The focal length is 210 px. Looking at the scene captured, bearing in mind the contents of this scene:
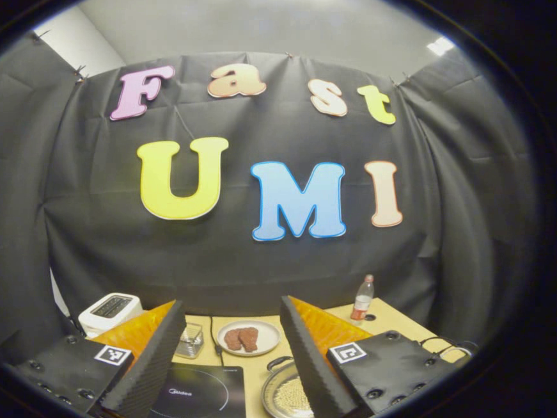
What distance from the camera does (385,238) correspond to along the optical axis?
33.62 inches

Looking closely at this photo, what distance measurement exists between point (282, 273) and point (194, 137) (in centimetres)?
68.1

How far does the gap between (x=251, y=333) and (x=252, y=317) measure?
14.5 centimetres

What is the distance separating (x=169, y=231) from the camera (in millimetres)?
650

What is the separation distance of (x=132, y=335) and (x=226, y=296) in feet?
2.366

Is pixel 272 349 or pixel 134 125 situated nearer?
pixel 272 349

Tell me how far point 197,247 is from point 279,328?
18.60 inches

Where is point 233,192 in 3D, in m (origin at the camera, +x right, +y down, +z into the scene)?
(-0.160, -0.065, 0.711)

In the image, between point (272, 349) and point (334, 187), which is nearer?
point (272, 349)

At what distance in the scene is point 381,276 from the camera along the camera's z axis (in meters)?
0.858

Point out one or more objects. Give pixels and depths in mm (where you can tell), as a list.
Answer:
- pot (286, 395)
- bottle (362, 297): 643 mm
- toaster (110, 310): 375 mm
- cooktop (203, 398)
- plate (249, 337): 567 mm

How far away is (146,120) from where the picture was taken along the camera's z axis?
63.8 cm

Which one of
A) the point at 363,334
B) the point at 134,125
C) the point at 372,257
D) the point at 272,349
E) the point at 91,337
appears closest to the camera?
the point at 363,334

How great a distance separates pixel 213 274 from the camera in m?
0.699

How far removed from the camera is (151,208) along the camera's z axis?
2.065ft

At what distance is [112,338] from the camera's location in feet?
0.196

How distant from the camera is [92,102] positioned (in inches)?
21.97

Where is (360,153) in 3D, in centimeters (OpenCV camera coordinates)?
(37.5, -27.2, 83.0)
